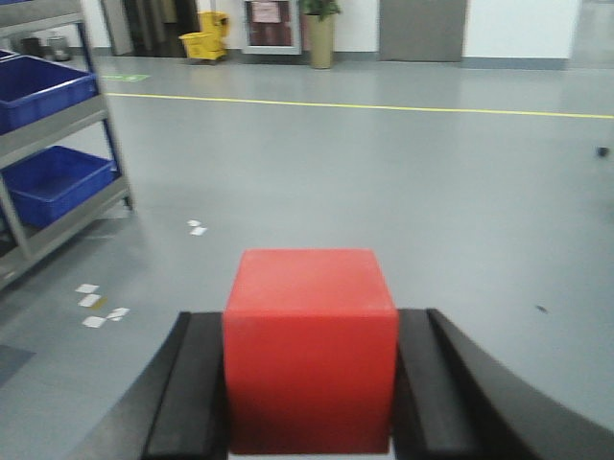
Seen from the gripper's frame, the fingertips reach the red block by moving 0.0 inches right, 0.8 inches up and 1.0 inches back.
